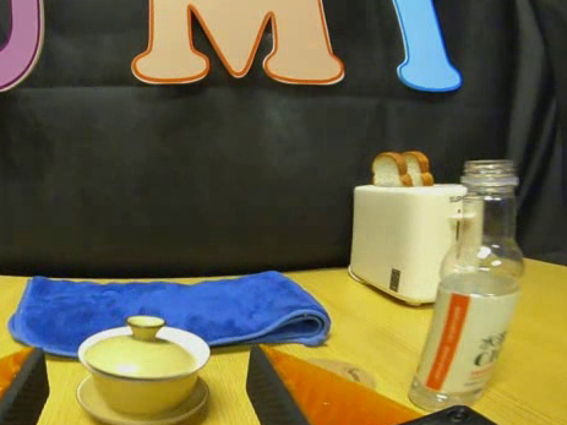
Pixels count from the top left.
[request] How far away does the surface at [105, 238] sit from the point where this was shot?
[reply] The camera is 56.1 cm from the surface at [105, 238].
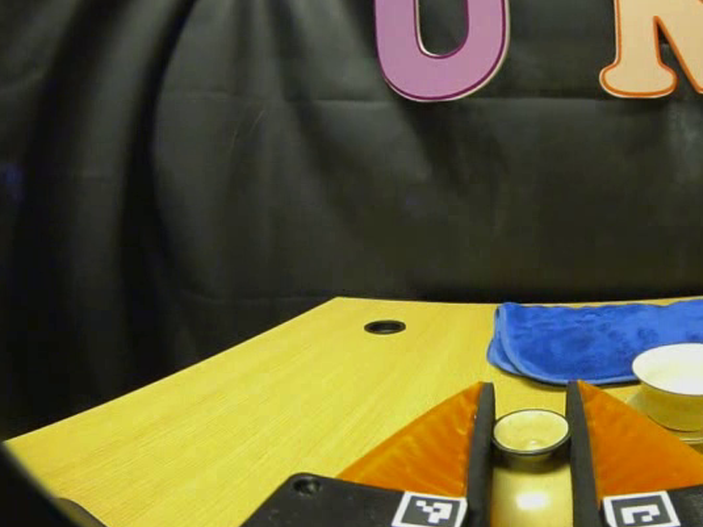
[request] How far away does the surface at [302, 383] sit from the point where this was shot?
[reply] The camera is 38.8 cm from the surface at [302, 383].
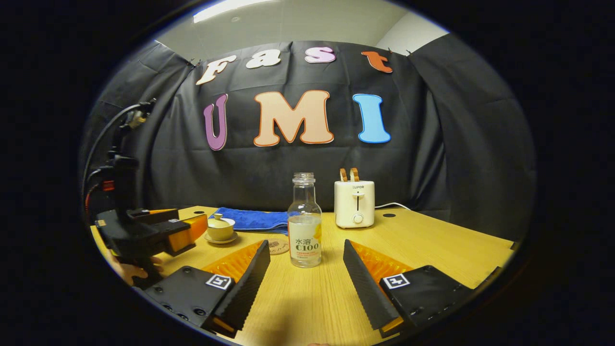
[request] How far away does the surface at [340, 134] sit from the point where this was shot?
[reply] The camera is 71.8 cm from the surface at [340, 134].
